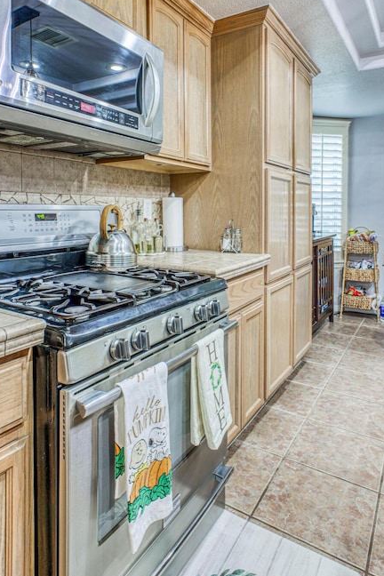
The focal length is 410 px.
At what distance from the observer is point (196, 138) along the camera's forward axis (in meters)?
2.21

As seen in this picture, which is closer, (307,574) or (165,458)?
(165,458)

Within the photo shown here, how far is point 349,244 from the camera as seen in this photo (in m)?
4.56

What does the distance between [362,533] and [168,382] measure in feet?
3.38

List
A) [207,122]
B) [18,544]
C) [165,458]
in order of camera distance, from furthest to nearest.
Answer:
[207,122], [165,458], [18,544]

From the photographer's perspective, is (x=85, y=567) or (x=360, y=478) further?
(x=360, y=478)

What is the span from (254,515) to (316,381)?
1.41 metres

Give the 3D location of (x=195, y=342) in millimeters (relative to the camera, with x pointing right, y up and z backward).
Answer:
(10, -184, -1472)

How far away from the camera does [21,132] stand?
52.7 inches

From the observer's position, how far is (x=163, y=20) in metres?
1.86

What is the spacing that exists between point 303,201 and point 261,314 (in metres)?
1.11

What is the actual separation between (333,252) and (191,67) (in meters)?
2.99

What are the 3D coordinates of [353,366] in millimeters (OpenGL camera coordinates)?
(1262, -596, -3320)

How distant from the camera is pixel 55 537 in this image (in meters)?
1.06

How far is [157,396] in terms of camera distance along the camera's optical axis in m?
1.22

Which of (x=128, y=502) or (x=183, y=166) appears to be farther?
(x=183, y=166)

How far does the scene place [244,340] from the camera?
212cm

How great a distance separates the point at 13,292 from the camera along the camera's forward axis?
4.31 feet

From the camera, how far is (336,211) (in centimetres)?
479

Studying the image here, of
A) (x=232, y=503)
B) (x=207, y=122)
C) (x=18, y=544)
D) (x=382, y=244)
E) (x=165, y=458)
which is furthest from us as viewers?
(x=382, y=244)

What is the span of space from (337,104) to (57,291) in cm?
386

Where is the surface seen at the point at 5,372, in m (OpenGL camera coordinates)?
(-0.42, -0.18, -0.95)

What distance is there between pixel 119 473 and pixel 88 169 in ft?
4.50
